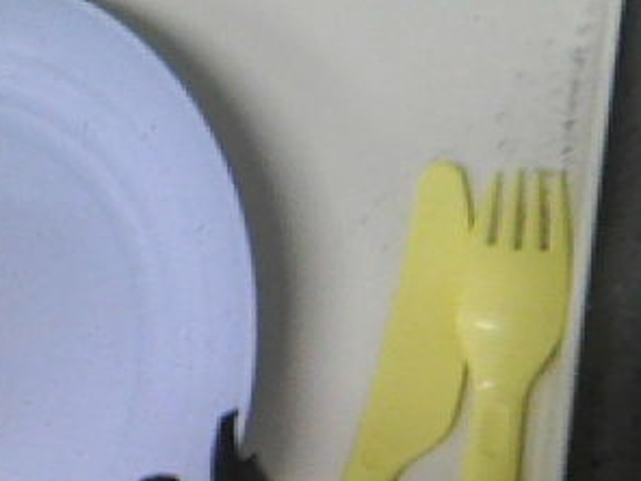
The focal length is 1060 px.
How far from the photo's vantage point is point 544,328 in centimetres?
26.3

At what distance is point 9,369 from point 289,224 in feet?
0.29

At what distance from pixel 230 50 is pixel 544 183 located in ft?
0.31

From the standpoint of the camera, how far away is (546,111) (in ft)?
0.94

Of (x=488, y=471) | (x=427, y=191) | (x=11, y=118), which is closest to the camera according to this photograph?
(x=488, y=471)

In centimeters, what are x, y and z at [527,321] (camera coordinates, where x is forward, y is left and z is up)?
(26.4, -4.9, -2.0)

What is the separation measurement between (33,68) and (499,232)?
0.14 m

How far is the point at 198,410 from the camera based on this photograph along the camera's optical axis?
275 millimetres

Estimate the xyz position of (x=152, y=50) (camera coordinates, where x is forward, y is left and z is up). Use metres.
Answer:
(0.283, 0.045, 0.051)

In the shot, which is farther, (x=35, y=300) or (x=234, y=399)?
(x=35, y=300)

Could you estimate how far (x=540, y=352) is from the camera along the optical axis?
0.26 m

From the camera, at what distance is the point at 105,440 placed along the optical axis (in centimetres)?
27.8

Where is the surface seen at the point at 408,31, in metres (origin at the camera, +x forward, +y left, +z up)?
(0.297, -0.023, 0.057)

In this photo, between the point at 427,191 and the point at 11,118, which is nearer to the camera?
the point at 427,191

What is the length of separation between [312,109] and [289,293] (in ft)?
0.17

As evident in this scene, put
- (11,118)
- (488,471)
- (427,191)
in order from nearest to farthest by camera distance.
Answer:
(488,471) < (427,191) < (11,118)

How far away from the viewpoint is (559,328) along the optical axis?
262 millimetres

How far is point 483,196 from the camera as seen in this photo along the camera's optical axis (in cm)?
28.0

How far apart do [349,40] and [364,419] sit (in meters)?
0.10

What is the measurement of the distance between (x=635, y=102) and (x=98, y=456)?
6.52 inches

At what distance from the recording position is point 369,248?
28.2 cm

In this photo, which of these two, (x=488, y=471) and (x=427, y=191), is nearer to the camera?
(x=488, y=471)

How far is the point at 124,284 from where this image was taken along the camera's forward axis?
0.949 feet
